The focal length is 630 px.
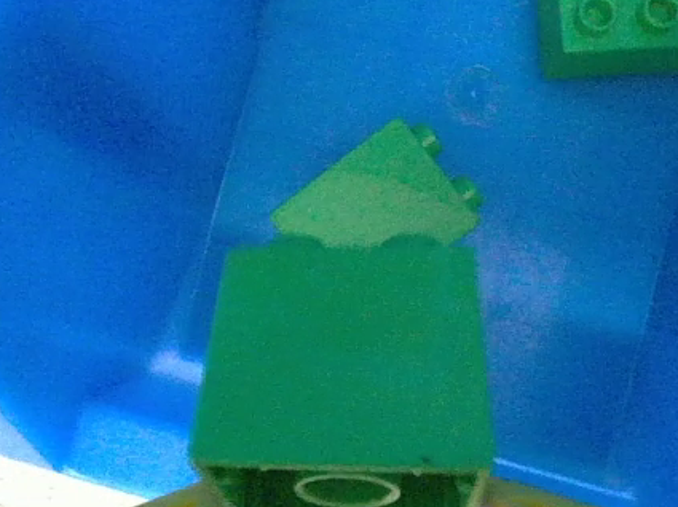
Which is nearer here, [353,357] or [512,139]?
[353,357]

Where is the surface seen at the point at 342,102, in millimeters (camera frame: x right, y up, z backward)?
(1, 43, -180)

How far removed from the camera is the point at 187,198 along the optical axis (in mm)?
154

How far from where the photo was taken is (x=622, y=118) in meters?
0.176

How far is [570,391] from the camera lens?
0.557 ft

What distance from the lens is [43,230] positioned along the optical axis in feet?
0.315

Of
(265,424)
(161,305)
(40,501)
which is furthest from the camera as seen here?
(40,501)

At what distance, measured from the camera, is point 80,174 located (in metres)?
0.102

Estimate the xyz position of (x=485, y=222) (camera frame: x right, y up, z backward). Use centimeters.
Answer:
(4.1, 0.9, -17.5)

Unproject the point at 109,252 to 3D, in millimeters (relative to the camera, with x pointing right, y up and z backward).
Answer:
(-44, 0, -120)

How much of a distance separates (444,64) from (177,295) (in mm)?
99

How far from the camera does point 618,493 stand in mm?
158

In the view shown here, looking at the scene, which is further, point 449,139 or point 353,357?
point 449,139

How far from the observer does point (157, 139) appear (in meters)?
0.129

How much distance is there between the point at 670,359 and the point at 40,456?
0.472 ft

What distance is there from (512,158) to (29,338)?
5.17 inches

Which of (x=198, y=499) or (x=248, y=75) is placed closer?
(x=198, y=499)

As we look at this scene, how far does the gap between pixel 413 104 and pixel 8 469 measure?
0.157 m

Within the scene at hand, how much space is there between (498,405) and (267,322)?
4.64 inches

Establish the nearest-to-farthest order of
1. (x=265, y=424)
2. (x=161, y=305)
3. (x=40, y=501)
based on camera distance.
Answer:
1. (x=265, y=424)
2. (x=161, y=305)
3. (x=40, y=501)

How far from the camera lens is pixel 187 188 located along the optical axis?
0.501ft

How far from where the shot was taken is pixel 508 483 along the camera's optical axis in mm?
84

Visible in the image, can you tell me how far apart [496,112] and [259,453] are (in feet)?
0.460
